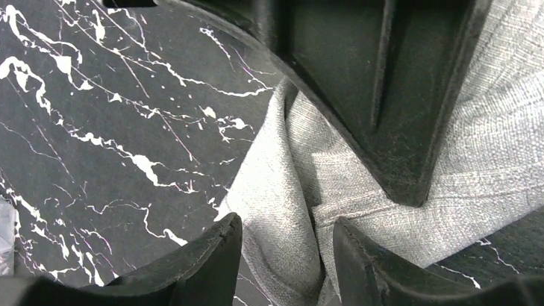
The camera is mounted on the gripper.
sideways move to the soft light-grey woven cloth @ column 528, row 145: 0.08 m to the right
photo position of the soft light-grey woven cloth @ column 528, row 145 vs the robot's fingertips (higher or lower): higher
